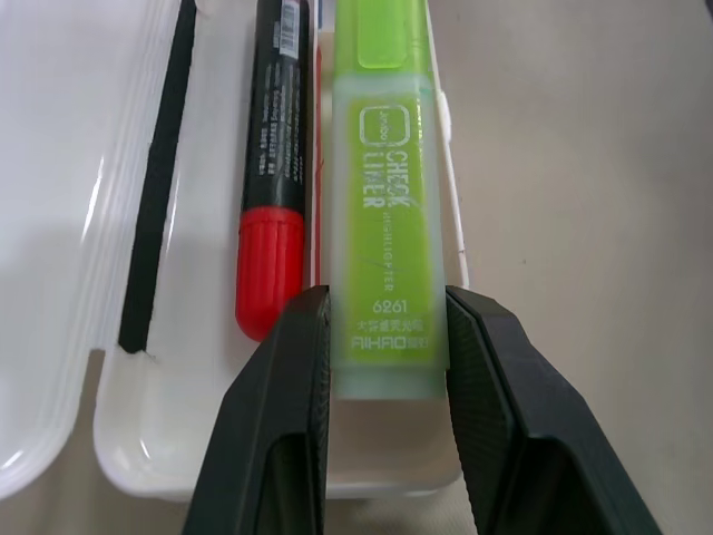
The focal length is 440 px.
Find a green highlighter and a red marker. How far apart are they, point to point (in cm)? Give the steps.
Green highlighter: at (387, 283), depth ≈ 9.2 cm
Red marker: at (271, 251), depth ≈ 10.4 cm
Difference across the image ≈ 2.7 cm
Depth difference = 10.4 - 9.2 = 1.2 cm
Total distance = √(difference across the image² + depth difference²) = √(2.7² + 1.2²) = 3.0 cm
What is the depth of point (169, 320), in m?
0.117
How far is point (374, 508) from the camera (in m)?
0.090
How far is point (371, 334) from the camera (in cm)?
8.9
